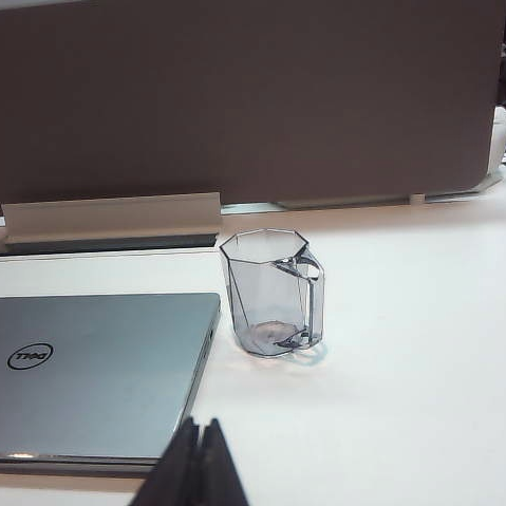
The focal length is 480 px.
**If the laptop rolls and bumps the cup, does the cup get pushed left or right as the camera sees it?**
right

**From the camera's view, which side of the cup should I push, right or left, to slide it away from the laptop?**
left

